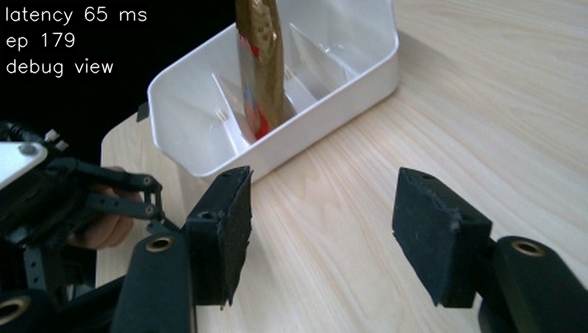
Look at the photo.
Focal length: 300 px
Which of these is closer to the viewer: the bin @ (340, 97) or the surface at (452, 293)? The surface at (452, 293).
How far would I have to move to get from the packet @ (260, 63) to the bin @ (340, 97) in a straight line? 76mm.
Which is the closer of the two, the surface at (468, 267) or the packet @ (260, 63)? The surface at (468, 267).
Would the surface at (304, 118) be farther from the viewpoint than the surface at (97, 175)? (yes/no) Yes.
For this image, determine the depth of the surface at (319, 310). 216mm.
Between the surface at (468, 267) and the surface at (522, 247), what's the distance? 12mm.
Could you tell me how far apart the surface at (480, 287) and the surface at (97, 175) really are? 235mm.
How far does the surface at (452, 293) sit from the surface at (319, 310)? 160mm.
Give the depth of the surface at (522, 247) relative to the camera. 66mm.
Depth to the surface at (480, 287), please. 69mm.
